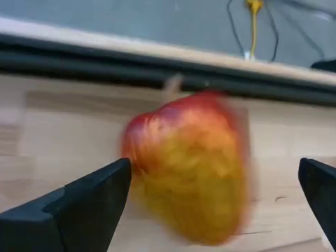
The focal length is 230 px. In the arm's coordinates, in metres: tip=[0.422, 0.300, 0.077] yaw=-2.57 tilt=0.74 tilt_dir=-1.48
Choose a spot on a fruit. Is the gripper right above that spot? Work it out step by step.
Fruit: pixel (188, 164)
Spot straight below the gripper: (172, 178)
Error right in the picture: about -0.006 m (as if seen from straight overhead; perspective puts the point's pixel right of the landing spot)
Error up in the picture: about 0.004 m
Picture right, in the arm's axes = (cos(yaw), sin(yaw)) = (cos(-2.57), sin(-2.57)) = (-0.841, -0.541)
Picture up, in the arm's axes = (-sin(yaw), cos(yaw)) = (0.541, -0.841)
Move = error right * picture right + error up * picture up = -0.006 * (-0.841, -0.541) + 0.004 * (0.541, -0.841) = (0.007, 0.000) m
Goal = tip + move = (0.422, 0.300) + (0.007, 0.000) = (0.429, 0.300) m
Length of the move = sqrt(0.007^2 + 0.000^2) = 0.007 m
Lined up (within 0.02 m)? 0.007 < 0.02, so yes
